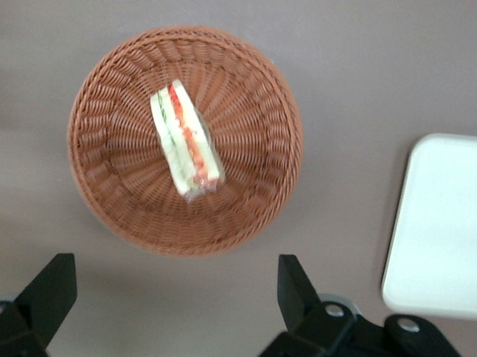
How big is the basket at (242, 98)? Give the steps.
Actual size: about 29.1 cm
Edge pixels: (68, 141), (302, 141)
Size in the image = 302 - 68 = 234 px
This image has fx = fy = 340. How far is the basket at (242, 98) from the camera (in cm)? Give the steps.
Distance from the camera = focal length * actual size / size in the image = 340 * 29.1 / 234 = 42.3 cm
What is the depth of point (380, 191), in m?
0.494
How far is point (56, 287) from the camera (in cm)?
12.9
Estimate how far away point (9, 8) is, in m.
0.454
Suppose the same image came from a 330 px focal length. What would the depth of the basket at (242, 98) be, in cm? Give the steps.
Distance from the camera = focal length * actual size / size in the image = 330 * 29.1 / 234 = 41.0 cm
